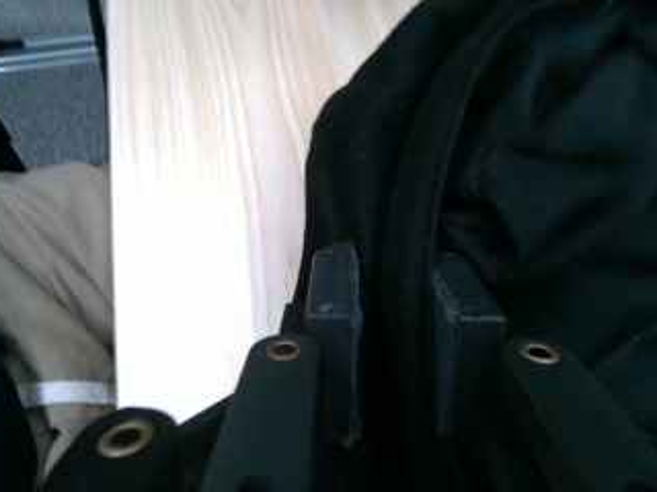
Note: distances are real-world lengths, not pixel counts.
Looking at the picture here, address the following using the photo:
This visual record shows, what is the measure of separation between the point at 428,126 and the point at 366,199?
0.068 ft

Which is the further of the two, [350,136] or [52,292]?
[52,292]

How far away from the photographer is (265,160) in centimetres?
19.5

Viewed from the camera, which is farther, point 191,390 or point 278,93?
point 278,93

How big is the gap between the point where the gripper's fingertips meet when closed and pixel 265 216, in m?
0.083

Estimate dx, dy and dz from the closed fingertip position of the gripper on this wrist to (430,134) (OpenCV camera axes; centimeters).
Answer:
(1.0, -3.0, -1.9)

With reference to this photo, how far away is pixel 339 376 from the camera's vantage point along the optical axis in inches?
2.92

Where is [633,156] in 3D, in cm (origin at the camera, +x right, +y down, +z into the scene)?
(10.5, -3.1, 15.0)

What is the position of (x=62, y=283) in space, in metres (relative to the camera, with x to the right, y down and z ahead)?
(-0.166, 0.024, 0.282)

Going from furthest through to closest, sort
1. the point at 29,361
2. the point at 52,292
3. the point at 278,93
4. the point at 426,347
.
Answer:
the point at 52,292
the point at 29,361
the point at 278,93
the point at 426,347

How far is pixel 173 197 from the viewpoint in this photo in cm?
18.6

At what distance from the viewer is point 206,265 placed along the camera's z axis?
175mm

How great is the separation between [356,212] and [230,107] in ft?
0.439

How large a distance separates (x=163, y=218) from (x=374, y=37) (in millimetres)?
137

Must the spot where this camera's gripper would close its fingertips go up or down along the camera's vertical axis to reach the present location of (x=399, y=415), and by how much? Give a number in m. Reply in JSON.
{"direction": "down", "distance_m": 0.025}

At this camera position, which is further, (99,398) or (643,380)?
(99,398)

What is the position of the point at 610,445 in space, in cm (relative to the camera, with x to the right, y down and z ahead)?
(3.1, 2.2, 4.7)

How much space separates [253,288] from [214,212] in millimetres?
37

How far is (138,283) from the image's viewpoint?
171 mm

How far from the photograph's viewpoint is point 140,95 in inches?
8.13

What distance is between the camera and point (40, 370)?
248 millimetres

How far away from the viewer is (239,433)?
0.169ft

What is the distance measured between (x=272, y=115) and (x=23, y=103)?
3.705 feet

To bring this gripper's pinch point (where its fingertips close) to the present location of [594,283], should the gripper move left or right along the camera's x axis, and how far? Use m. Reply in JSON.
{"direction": "right", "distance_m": 0.084}

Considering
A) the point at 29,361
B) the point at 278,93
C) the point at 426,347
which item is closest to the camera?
the point at 426,347

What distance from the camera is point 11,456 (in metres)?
0.220

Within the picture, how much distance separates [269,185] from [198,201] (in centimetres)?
3.0
